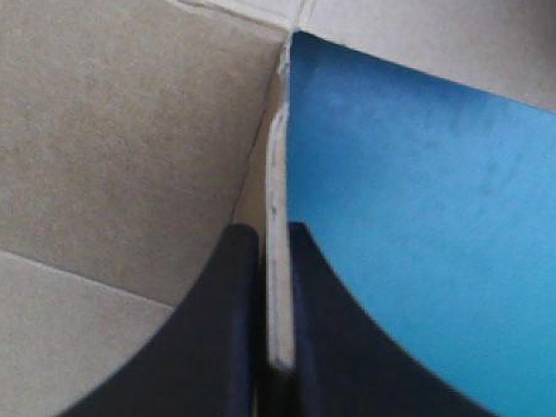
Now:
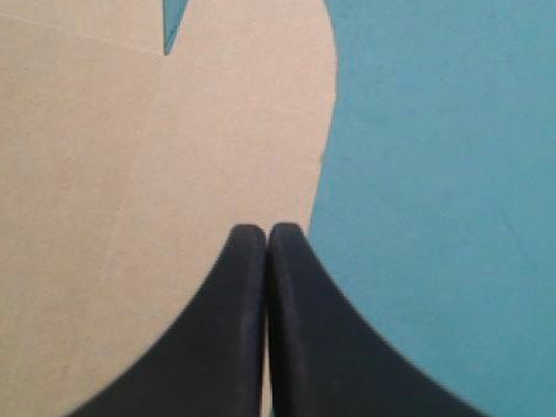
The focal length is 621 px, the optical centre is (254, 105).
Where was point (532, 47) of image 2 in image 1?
out of view
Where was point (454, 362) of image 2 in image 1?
out of view
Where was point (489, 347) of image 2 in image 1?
out of view
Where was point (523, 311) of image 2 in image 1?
out of view
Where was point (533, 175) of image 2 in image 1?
out of view
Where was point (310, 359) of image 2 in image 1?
on the gripper
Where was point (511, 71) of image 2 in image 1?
out of view
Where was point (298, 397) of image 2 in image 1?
on the gripper
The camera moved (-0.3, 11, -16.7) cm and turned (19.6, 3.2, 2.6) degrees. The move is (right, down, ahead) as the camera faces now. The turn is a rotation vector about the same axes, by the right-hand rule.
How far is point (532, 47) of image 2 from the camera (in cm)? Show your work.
In image 1: out of view, so can't triangulate
Depth by eye ≈ 37.7 cm
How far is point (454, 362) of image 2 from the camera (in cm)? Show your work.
In image 1: out of view, so can't triangulate
Depth by eye ≈ 32.5 cm
